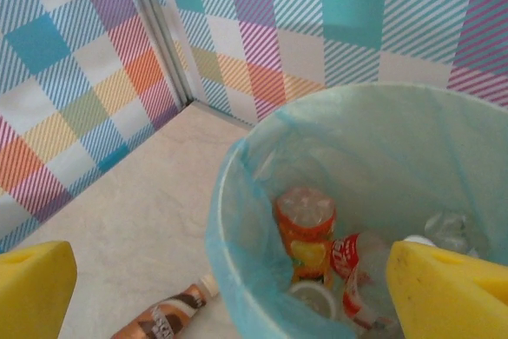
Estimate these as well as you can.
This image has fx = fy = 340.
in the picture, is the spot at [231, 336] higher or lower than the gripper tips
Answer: lower
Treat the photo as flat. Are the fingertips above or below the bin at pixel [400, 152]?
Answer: below
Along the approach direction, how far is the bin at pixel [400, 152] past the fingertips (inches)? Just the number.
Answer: 9.3
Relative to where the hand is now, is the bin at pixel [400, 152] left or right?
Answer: right
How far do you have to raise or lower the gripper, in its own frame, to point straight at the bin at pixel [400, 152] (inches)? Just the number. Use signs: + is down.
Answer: 3.9
